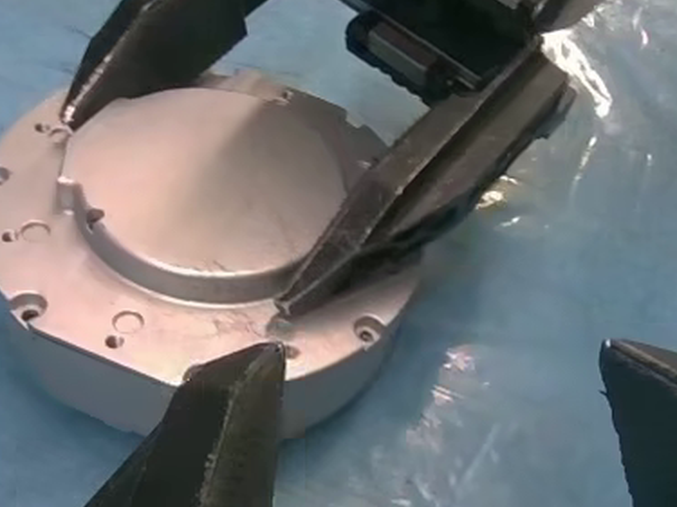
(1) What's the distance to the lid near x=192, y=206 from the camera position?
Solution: Approx. 0.140 metres.
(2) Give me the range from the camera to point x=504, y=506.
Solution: Approx. 0.155 metres.
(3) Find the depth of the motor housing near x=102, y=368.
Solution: Approx. 0.129 metres.
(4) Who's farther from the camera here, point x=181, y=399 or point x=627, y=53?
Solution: Point x=627, y=53.
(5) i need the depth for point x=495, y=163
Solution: Approx. 0.138 metres.
